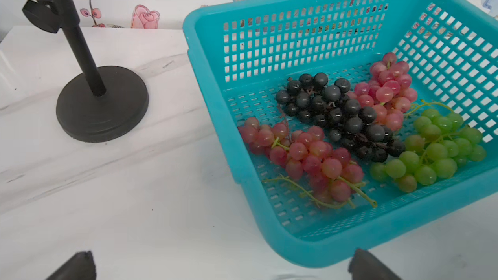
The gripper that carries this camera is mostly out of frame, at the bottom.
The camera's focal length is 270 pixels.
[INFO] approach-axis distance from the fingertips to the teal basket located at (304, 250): 4.3 cm
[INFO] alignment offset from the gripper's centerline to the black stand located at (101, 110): 14.7 cm to the left, then 4.8 cm down
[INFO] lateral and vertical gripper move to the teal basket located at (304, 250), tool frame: 4.7 cm to the right, then 4.7 cm down
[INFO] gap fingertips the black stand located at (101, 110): 27.3 cm
